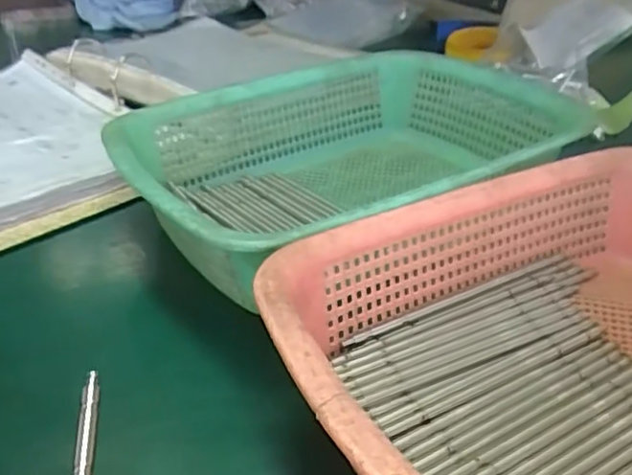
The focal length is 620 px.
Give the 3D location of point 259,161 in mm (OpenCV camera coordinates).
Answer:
(-47, -62, 505)

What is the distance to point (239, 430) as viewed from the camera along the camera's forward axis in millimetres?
292

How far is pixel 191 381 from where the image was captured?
321 mm

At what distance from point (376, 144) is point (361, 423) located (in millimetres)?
387

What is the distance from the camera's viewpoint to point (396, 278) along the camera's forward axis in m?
0.323

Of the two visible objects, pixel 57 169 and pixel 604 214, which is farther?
pixel 57 169

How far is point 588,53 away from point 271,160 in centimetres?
36.6

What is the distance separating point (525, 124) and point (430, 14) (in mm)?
464

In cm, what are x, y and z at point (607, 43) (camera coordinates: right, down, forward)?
(30.3, -20.2, 64.1)

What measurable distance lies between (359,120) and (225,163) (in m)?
0.131

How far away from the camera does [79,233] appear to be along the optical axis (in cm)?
44.7

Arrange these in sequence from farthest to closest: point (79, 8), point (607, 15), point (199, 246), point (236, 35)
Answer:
point (79, 8), point (236, 35), point (607, 15), point (199, 246)

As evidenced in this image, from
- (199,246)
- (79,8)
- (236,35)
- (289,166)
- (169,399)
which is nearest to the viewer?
(169,399)

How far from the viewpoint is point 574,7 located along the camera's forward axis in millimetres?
681

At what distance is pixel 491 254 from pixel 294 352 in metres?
0.170

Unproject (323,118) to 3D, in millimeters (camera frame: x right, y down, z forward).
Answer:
(6, -102, 528)

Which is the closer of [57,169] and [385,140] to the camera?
[57,169]

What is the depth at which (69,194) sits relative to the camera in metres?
0.464

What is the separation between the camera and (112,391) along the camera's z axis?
312 mm

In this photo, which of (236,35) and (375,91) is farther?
(236,35)

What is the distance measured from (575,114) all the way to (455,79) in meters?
0.123

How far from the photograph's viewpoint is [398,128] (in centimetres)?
55.2

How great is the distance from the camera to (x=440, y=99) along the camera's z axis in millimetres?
528
